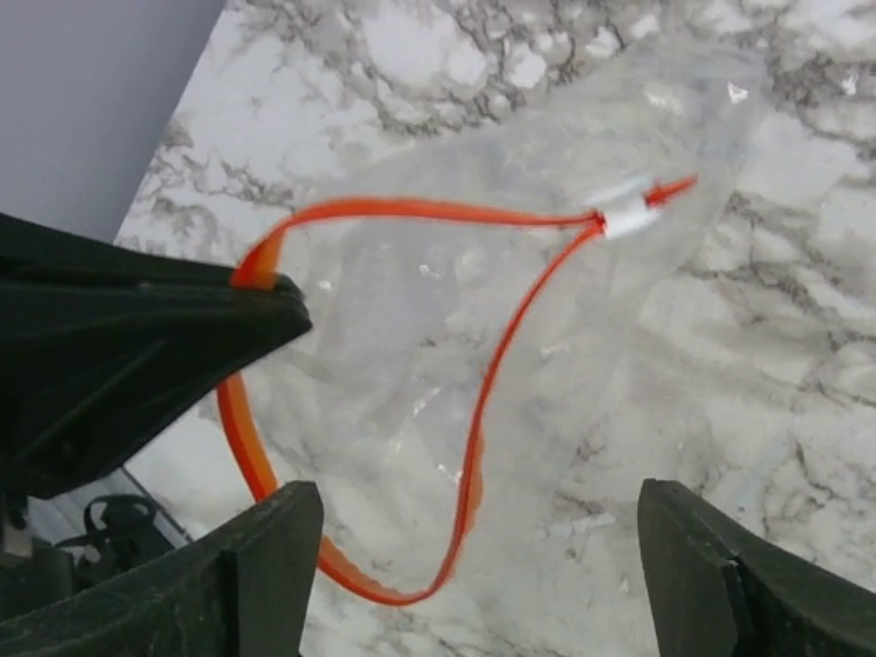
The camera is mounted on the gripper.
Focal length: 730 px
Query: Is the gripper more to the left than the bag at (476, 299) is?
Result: no
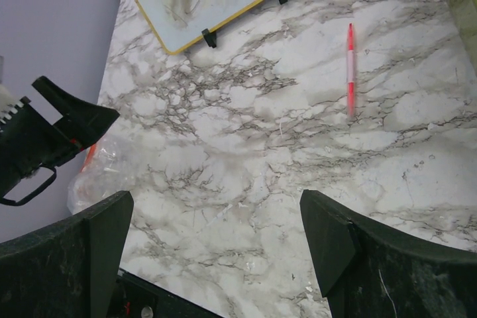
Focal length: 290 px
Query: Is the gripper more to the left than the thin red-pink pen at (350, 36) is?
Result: yes
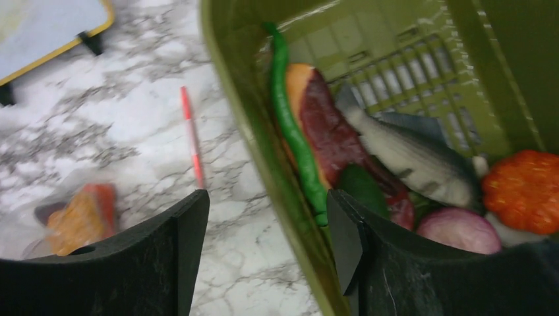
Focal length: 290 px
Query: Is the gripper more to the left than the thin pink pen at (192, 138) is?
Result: no
